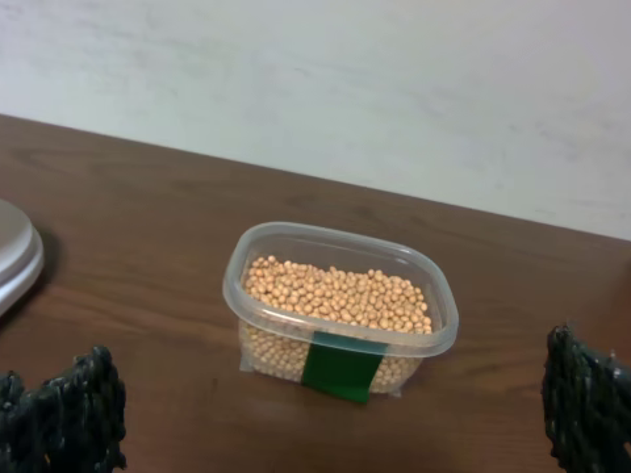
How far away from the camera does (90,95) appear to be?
57.3cm

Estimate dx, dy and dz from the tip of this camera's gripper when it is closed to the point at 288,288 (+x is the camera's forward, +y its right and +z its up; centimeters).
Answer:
(21.0, -2.0, -0.3)

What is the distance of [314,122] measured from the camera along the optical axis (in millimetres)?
591

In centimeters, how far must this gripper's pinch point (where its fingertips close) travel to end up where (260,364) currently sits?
21.0

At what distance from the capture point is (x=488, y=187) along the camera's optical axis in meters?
0.63

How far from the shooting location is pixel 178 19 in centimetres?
52.7

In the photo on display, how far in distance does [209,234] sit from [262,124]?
0.710 feet

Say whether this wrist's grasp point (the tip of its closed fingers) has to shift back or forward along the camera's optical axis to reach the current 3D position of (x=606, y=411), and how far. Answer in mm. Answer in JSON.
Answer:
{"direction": "back", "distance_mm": 25}

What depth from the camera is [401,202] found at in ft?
1.99

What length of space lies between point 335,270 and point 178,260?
151mm

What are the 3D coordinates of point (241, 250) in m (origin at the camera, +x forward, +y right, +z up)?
(0.302, -0.052, -0.010)

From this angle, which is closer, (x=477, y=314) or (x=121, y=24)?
(x=477, y=314)

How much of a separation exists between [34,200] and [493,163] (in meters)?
0.58

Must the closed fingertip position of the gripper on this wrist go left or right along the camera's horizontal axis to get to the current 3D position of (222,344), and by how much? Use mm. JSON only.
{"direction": "left", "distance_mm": 70}

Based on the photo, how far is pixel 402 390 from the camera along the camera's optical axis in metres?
0.32

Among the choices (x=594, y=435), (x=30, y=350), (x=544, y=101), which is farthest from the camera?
(x=544, y=101)

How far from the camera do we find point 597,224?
0.66m

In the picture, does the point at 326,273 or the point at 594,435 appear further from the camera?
the point at 326,273

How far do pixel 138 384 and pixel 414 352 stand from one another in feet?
0.59

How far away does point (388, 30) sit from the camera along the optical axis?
53.1 cm

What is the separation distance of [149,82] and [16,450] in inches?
22.74

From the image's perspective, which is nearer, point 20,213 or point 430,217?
point 20,213

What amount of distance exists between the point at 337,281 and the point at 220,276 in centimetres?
11.9

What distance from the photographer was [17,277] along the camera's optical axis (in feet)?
1.00

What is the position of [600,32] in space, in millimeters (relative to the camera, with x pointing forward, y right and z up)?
(522, 356, 256)

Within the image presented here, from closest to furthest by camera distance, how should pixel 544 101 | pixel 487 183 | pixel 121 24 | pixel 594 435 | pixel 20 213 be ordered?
1. pixel 594 435
2. pixel 20 213
3. pixel 121 24
4. pixel 544 101
5. pixel 487 183

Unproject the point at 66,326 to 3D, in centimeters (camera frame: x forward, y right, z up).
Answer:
(30.7, -17.9, -6.5)
